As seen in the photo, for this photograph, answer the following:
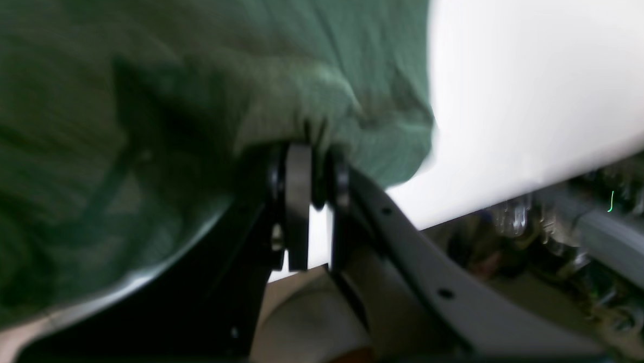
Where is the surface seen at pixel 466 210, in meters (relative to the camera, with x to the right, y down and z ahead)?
(0.183, 0.037, 0.382)

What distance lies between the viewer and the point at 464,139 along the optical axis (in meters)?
0.312

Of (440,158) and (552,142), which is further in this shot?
(552,142)

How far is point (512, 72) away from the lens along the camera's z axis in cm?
30.2

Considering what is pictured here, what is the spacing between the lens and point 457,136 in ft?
1.003

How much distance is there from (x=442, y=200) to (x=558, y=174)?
287 mm

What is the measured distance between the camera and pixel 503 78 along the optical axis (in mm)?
300

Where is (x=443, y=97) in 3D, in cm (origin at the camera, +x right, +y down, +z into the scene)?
(10.6, -7.3, 26.6)

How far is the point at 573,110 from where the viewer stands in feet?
1.336

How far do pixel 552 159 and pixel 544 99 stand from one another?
5.28 inches

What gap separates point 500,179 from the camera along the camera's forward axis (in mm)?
389

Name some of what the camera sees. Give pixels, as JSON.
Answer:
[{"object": "t-shirt", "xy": [128, 71]}]

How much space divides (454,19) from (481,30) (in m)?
0.039

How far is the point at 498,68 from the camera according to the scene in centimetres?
28.9

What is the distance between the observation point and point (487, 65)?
28.0 cm

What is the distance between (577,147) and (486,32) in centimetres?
34.3
